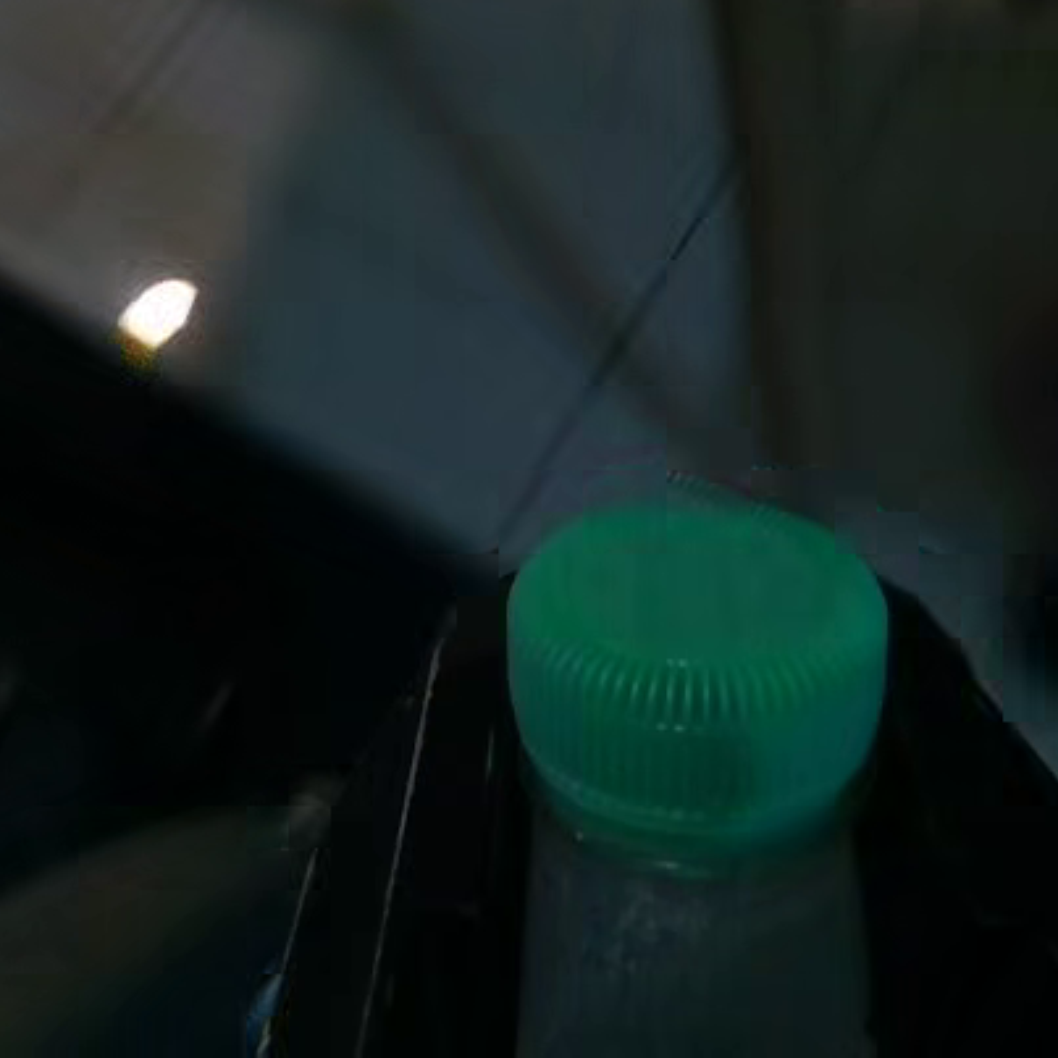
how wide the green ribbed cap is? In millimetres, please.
24 millimetres

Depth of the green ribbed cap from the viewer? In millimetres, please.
67 millimetres

